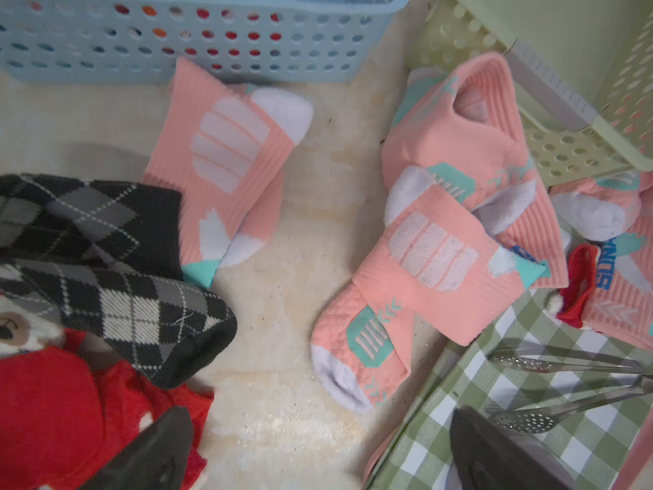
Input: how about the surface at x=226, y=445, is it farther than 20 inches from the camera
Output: Nope
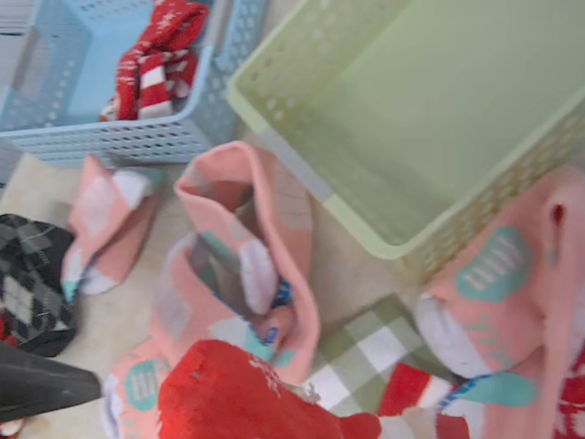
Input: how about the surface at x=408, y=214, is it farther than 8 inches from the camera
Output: Yep
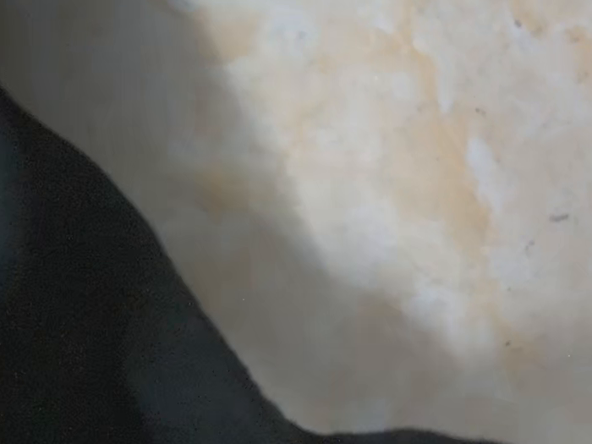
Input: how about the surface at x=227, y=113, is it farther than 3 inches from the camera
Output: Yep
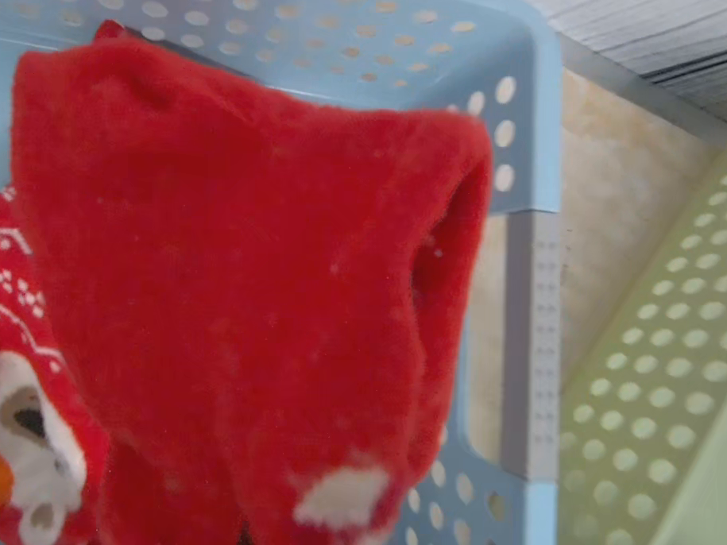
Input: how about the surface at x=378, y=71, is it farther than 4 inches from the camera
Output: Yep
